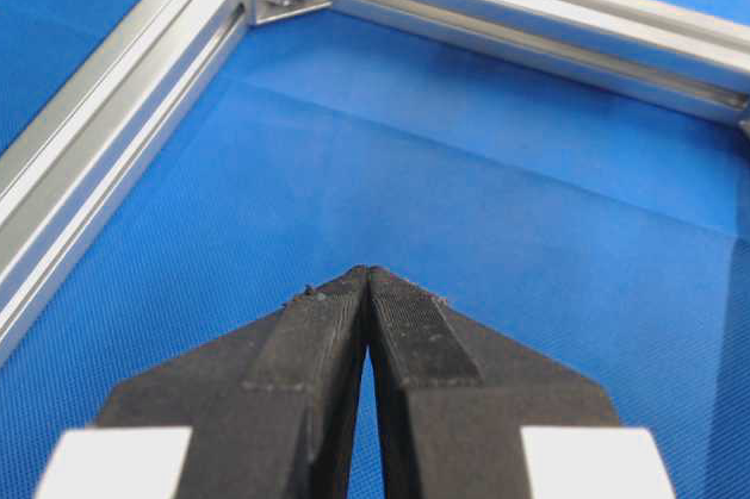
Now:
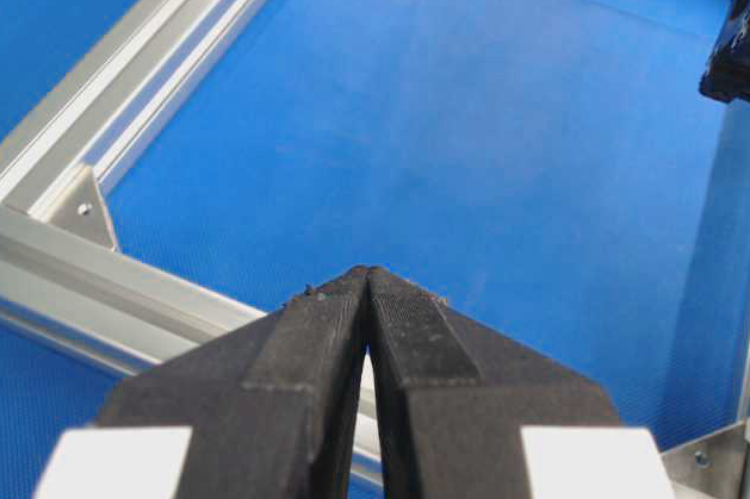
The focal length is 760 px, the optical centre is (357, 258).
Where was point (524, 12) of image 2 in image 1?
[469, 197]
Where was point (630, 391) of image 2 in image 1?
out of view
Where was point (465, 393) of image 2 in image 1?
on the gripper
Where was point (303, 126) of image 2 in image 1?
hidden
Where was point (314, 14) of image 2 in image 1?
[192, 216]
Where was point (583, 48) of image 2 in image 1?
[548, 250]
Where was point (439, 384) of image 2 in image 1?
on the gripper
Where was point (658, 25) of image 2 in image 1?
[643, 207]
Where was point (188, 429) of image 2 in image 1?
on the gripper
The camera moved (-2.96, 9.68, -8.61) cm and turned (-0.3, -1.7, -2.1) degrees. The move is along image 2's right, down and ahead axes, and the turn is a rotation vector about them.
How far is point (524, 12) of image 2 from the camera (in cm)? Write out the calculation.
Match in image 1: (469, 197)
Lens distortion: small
Without the rotation = (469, 197) rotated by (0.3, 1.7, 2.1) degrees = (494, 197)
Shift in y = 197 − 12 = 185 px
Pixels from centre = 197 − 258 = -61 px
Depth = (focal length × move down − pixels from centre × move ahead) / shift = (760 × 9.68 − (-61) × (-8.61)) / 185 = (7356.8 − 525.21) / 185 = 6831.59 / 185 = 36.9 cm
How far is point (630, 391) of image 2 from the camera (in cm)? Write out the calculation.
Match in image 1: out of view, so can't triangulate
Depth by eye ≈ 25.7 cm
